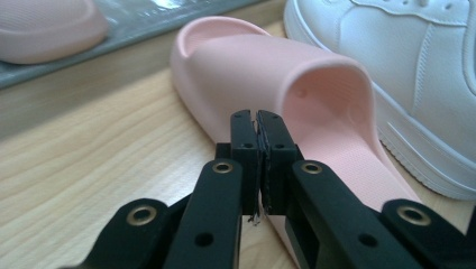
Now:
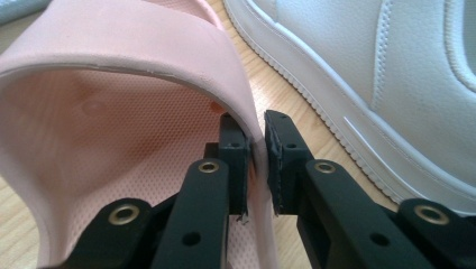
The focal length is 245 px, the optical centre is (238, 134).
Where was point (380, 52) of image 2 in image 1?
[419, 76]
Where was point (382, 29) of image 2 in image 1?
[421, 62]
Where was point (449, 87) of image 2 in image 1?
[467, 98]
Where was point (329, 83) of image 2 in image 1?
[377, 98]
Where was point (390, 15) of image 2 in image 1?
[426, 54]
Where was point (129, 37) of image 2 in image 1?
[291, 51]
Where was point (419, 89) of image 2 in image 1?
[447, 99]
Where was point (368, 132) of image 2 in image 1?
[407, 132]
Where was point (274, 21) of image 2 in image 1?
[335, 54]
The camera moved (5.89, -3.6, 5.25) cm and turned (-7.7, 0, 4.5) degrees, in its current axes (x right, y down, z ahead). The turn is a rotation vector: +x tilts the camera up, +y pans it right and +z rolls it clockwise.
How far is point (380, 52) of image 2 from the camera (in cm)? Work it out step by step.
Match in image 1: (419, 76)
Lens distortion: small
Corrected for the turn = (419, 76) rotated by (7.7, 0, -4.5) degrees = (421, 25)
Shift in x = 421 − 380 = 41 px
Pixels from centre = 421 − 238 = 183 px
Depth = (focal length × move right − pixels from centre × move ahead) / shift = (245 × 5.89 − 183 × 5.25) / 41 = (1443.05 − 960.75) / 41 = 482.3 / 41 = 11.8 cm
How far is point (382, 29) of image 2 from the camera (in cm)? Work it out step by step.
Match in image 1: (421, 62)
Lens distortion: small
Corrected for the turn = (421, 62) rotated by (7.7, 0, -4.5) degrees = (423, 9)
Shift in x = 423 − 382 = 41 px
Pixels from centre = 423 − 238 = 185 px
Depth = (focal length × move right − pixels from centre × move ahead) / shift = (245 × 5.89 − 185 × 5.25) / 41 = (1443.05 − 971.25) / 41 = 471.8 / 41 = 11.5 cm
